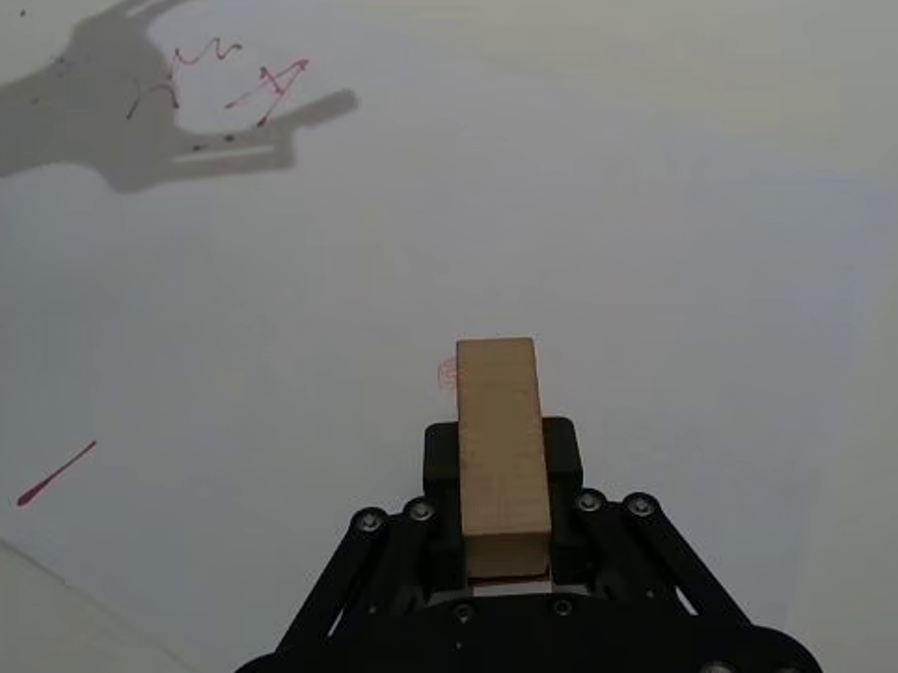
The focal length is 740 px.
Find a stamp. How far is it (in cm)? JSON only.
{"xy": [502, 446], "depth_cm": 15.3}
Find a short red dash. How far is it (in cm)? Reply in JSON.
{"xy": [54, 472], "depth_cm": 17.9}
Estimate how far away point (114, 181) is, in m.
0.23
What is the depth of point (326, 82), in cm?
24.5
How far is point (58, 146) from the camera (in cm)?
23.4
